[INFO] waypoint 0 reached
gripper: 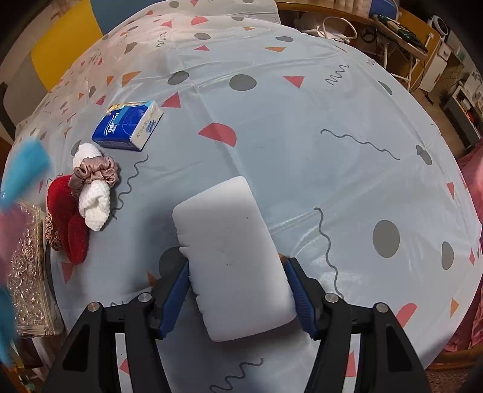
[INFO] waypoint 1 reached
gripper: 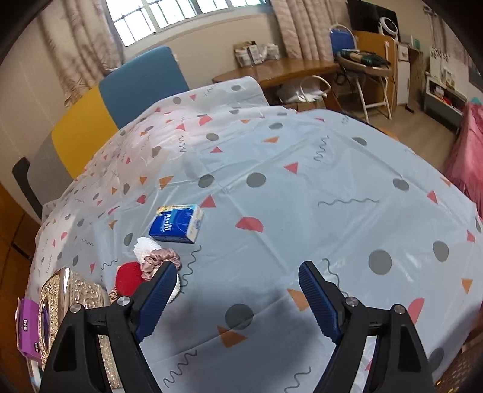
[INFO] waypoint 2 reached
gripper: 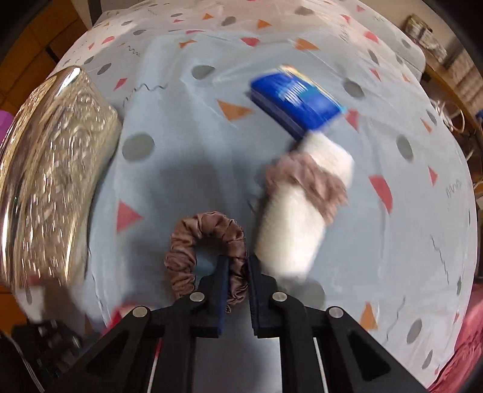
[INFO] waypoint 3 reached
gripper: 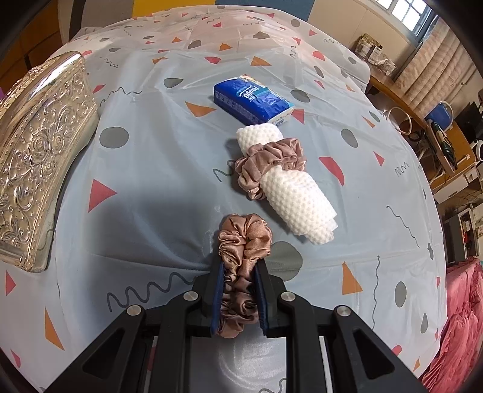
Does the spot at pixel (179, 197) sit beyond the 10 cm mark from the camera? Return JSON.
{"answer": true}
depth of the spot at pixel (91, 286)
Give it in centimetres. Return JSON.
{"answer_cm": 9.6}
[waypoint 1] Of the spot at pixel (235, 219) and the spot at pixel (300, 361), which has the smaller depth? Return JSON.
{"answer": "spot at pixel (300, 361)"}
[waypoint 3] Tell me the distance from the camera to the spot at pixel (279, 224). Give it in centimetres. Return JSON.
{"answer_cm": 14.4}
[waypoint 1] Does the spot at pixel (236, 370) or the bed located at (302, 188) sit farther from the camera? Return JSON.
{"answer": "bed located at (302, 188)"}
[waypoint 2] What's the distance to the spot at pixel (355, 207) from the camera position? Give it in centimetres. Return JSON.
{"answer_cm": 13.3}
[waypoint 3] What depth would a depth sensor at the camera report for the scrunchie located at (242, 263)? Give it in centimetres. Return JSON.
{"answer_cm": 10.9}
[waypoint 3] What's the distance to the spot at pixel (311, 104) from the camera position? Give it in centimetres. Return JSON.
{"answer_cm": 22.2}
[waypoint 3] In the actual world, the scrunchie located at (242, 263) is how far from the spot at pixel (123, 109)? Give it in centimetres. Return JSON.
{"answer_cm": 20.5}
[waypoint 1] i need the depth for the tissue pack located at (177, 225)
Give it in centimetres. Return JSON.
{"answer_cm": 25.2}
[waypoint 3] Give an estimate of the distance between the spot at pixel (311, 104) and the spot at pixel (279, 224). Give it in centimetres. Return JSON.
{"answer_cm": 19.9}
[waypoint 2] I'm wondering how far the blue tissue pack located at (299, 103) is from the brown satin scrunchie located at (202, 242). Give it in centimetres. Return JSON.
{"answer_cm": 13.2}
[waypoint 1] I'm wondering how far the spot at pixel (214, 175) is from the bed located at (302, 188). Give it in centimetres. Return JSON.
{"answer_cm": 15.9}
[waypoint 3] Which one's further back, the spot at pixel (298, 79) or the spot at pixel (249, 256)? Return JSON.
{"answer": "spot at pixel (298, 79)"}
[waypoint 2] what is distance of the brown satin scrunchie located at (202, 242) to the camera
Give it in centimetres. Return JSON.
{"answer_cm": 13.1}
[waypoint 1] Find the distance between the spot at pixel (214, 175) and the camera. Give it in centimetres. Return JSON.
{"answer_cm": 33.2}
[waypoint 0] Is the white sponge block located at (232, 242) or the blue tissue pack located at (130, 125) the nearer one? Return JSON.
{"answer": "white sponge block"}
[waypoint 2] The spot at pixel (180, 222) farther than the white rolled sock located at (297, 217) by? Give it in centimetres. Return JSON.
{"answer_cm": 2.1}
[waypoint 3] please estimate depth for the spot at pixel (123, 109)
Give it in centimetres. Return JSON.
{"answer_cm": 15.9}
